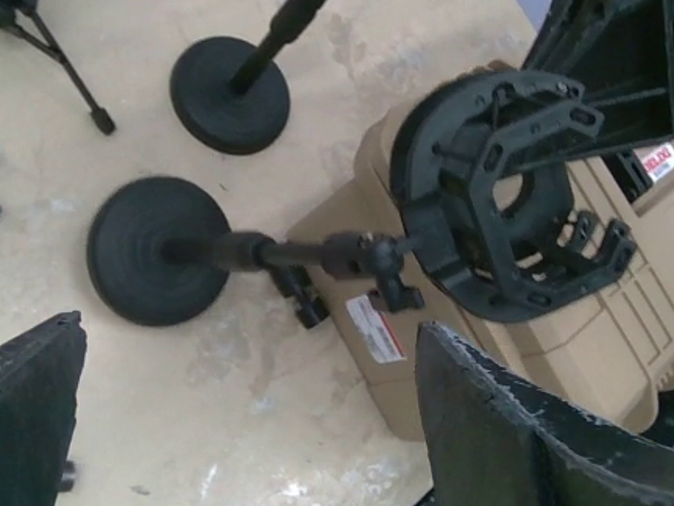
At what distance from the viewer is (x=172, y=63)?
562mm

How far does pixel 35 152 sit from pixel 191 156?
123 millimetres

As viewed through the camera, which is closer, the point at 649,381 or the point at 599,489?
the point at 599,489

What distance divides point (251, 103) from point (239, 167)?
57 millimetres

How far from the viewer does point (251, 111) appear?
0.569m

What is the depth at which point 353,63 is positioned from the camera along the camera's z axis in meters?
0.667

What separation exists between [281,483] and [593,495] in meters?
0.472

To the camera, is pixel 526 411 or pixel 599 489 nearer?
pixel 599 489

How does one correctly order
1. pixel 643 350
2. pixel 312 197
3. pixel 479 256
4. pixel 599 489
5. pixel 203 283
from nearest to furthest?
pixel 599 489 < pixel 479 256 < pixel 643 350 < pixel 203 283 < pixel 312 197

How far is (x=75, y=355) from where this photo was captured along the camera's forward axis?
0.137 m

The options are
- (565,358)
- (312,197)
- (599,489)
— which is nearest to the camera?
(599,489)

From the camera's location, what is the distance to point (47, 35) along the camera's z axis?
46.3 centimetres

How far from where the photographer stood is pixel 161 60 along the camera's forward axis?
55.7cm

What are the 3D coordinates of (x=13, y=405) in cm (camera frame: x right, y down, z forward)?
(-5.2, 2.4, 10.4)

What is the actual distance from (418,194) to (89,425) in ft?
1.004

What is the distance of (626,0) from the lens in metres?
0.266

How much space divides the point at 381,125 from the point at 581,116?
0.539 ft

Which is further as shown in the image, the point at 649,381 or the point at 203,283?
the point at 203,283

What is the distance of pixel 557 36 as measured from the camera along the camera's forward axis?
0.934 feet

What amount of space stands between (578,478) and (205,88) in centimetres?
52.6

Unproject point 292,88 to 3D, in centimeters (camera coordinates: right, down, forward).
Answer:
(-4.2, -15.4, 61.9)

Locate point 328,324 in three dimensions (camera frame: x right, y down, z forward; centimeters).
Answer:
(-0.8, 5.9, 56.8)

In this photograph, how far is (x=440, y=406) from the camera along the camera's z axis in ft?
0.417
